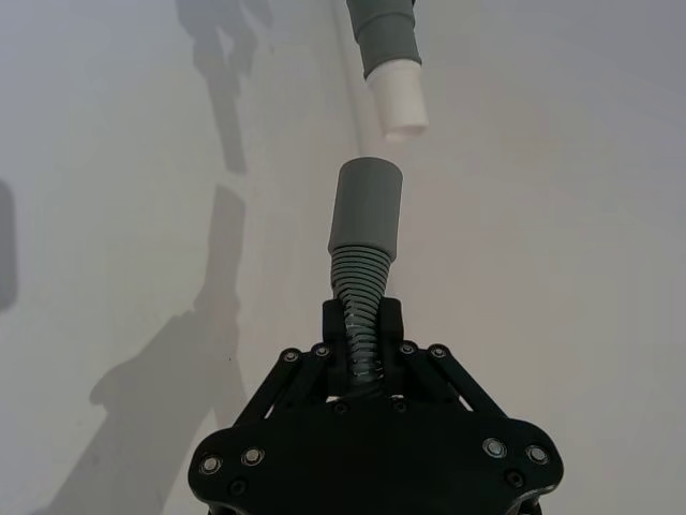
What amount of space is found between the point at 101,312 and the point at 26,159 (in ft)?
0.274

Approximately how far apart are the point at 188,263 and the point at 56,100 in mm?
111

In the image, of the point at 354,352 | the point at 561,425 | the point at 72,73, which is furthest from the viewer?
the point at 561,425

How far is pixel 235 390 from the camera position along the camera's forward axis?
0.833 feet

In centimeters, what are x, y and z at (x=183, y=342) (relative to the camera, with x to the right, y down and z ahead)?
(-8.8, 4.8, 23.6)

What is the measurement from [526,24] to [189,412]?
21.88 inches

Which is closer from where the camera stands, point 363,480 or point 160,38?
point 363,480

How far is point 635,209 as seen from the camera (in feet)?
1.498

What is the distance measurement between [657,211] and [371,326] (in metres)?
0.448

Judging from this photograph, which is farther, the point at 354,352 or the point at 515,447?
the point at 354,352

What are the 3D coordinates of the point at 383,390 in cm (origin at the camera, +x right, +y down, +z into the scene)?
(1.5, 4.7, 15.1)

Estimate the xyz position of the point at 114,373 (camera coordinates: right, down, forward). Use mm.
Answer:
(-110, 56, 203)

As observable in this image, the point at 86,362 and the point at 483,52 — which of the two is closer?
the point at 86,362

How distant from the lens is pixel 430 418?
0.116 m

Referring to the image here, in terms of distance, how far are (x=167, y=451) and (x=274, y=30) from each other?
1.228ft

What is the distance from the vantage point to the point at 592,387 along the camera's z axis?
446 millimetres

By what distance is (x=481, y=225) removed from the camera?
507mm

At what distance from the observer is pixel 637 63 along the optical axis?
0.473 m

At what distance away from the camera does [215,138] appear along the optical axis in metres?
0.300

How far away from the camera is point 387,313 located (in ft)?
0.536

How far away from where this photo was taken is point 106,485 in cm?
18.8

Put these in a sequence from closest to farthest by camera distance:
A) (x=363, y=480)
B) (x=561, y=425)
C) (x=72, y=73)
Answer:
(x=363, y=480)
(x=72, y=73)
(x=561, y=425)
